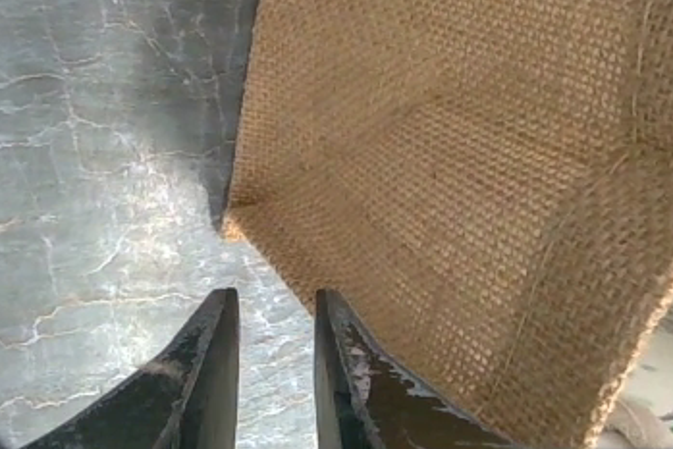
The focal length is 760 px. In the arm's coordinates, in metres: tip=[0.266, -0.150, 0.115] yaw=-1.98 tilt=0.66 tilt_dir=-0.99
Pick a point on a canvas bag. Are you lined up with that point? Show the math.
Canvas bag: at (519, 16)
Where the gripper would land, going straight down: (149, 166)
Error right in the picture: about 0.054 m
Error up in the picture: about 0.053 m
Picture right, in the arm's axes = (cos(yaw), sin(yaw)) = (cos(-1.98), sin(-1.98)) = (-0.398, -0.917)
Picture up, in the arm's axes = (-sin(yaw), cos(yaw)) = (0.917, -0.398)
Move = error right * picture right + error up * picture up = 0.054 * (-0.398, -0.917) + 0.053 * (0.917, -0.398) = (0.027, -0.071) m
Target = tip + move = (0.266, -0.150) + (0.027, -0.071) = (0.293, -0.221) m
Length of the move = sqrt(0.027^2 + (-0.071)^2) = 0.076 m
Lined up (within 0.02 m)? 0.076 >= 0.02, so no
